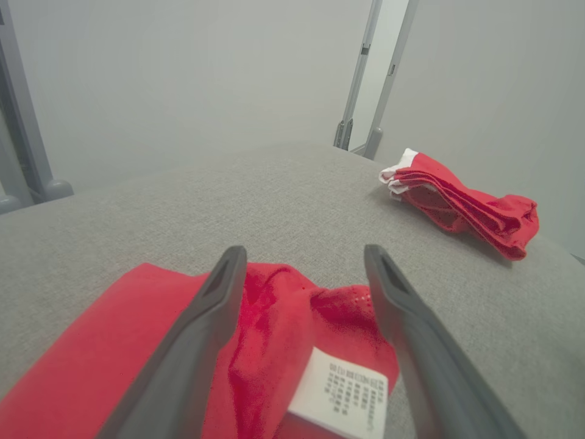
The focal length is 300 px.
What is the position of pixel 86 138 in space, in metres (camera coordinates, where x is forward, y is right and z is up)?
(0.538, -0.357, 0.140)

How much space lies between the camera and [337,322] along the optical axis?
0.135 metres

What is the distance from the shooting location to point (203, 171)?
0.366m

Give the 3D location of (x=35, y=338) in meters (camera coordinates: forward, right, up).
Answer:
(0.152, -0.131, -0.060)

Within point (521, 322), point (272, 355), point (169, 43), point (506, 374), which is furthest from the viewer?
point (169, 43)

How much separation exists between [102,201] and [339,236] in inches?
8.52

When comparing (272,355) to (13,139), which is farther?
(13,139)

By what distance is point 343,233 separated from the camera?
0.276m

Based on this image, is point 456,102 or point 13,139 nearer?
point 13,139

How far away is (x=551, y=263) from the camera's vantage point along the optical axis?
0.299 meters

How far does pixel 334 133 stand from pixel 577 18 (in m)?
0.763

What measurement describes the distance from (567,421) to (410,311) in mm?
194

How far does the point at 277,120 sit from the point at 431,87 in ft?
1.680

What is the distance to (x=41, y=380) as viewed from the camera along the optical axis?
0.345 feet

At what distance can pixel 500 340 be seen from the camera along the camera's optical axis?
201 mm

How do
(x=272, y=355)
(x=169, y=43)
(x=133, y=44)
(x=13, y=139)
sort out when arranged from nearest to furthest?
(x=272, y=355) → (x=13, y=139) → (x=133, y=44) → (x=169, y=43)

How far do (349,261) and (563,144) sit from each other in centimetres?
92.6

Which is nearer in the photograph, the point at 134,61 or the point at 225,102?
the point at 134,61

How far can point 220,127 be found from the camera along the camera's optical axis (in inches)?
29.46

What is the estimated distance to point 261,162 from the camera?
411 millimetres

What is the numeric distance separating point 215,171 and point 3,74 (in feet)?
1.117

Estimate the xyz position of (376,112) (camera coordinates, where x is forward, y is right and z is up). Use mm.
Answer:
(1107, 314, 396)

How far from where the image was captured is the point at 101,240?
0.742 ft
